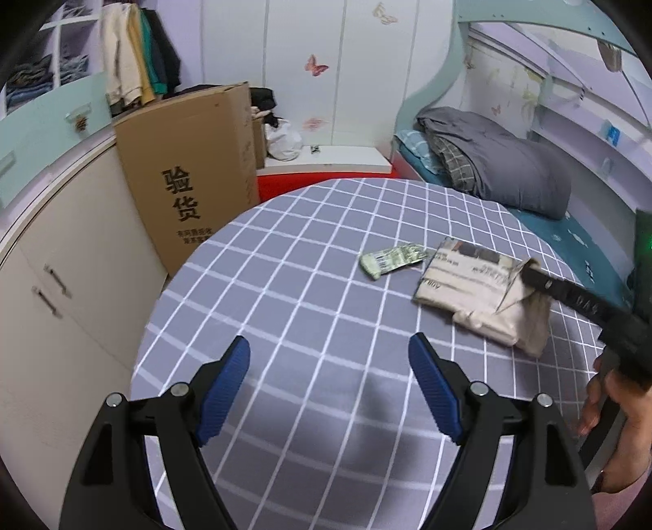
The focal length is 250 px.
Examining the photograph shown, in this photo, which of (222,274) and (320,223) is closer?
(222,274)

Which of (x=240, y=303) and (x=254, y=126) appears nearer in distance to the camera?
(x=240, y=303)

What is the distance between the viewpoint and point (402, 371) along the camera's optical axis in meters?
0.166

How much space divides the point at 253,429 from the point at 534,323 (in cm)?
23.6

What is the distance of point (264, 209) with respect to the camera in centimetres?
29.4

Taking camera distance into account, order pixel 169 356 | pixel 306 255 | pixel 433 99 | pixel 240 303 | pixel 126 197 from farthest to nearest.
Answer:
pixel 433 99, pixel 126 197, pixel 306 255, pixel 240 303, pixel 169 356

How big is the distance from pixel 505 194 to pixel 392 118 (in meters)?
0.785

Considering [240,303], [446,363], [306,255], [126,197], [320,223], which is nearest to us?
[446,363]

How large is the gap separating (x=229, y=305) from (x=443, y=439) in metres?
0.195

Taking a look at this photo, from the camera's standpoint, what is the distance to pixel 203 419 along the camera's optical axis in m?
0.062

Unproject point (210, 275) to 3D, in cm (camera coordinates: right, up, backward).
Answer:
(-11.1, -0.3, -21.9)

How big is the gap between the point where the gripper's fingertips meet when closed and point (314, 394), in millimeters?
52

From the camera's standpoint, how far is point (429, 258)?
0.248 meters

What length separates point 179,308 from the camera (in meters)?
0.191

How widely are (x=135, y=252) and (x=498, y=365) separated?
1067mm

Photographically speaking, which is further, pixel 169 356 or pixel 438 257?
pixel 438 257

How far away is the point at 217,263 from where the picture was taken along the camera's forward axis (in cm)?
22.9

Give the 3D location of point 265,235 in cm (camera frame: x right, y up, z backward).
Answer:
(-6.7, 4.0, -26.0)

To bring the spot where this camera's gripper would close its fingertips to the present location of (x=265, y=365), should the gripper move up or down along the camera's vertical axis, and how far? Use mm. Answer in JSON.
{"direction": "down", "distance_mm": 30}

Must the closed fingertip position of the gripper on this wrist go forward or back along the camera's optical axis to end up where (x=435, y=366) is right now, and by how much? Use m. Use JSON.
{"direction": "back", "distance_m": 0.045}

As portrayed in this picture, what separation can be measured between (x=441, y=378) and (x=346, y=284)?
0.480 ft

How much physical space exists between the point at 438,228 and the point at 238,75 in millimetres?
1324

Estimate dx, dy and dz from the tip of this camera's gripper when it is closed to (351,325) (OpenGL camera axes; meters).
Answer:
(0.018, -0.006, -0.061)

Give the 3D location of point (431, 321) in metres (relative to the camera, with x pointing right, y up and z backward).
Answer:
(0.087, -0.041, -0.196)

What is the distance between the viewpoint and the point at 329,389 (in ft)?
0.509

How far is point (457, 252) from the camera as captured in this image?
0.738ft

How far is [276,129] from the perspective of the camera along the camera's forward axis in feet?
3.460
